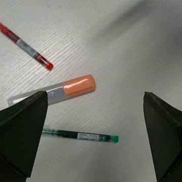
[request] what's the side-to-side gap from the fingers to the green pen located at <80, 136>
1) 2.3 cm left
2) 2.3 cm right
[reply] 1
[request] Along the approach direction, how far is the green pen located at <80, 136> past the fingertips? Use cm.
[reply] 2.4 cm
